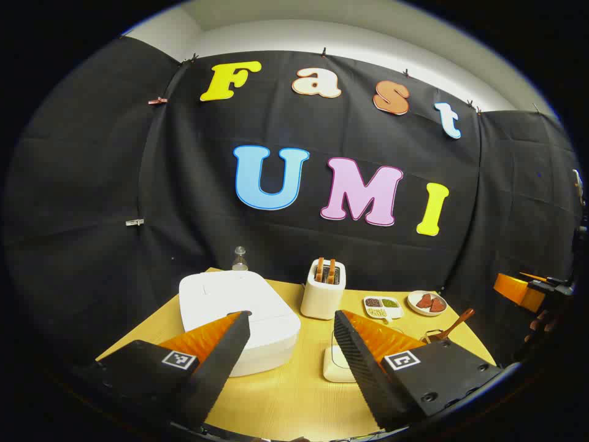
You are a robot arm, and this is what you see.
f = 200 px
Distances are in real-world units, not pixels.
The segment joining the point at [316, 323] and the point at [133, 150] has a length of 1.16 m.
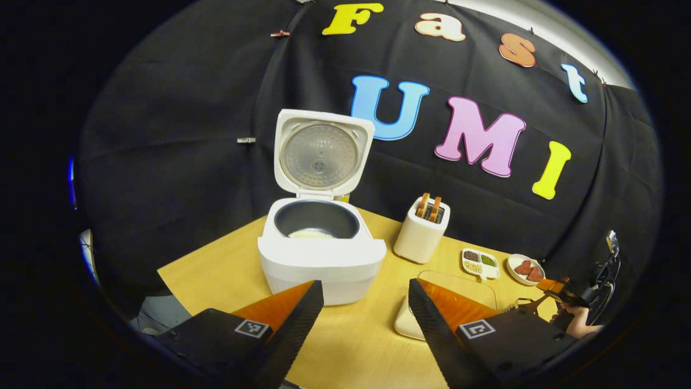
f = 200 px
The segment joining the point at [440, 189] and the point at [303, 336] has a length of 0.79 m.
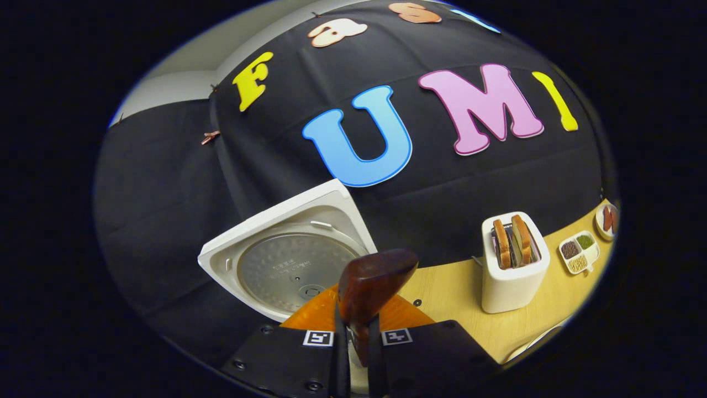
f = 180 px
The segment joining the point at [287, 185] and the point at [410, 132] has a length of 0.45 m.
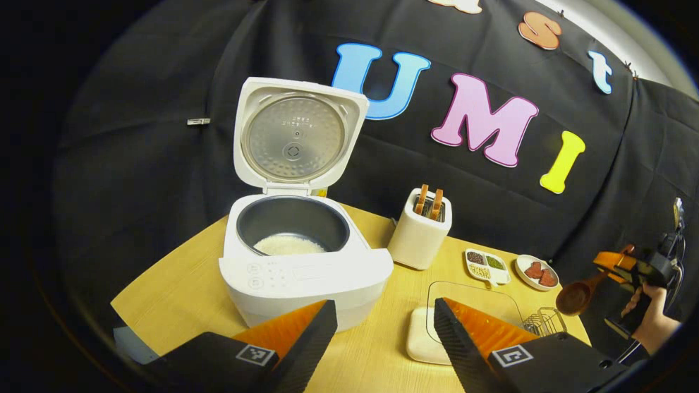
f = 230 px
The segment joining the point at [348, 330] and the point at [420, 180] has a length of 0.60 m.
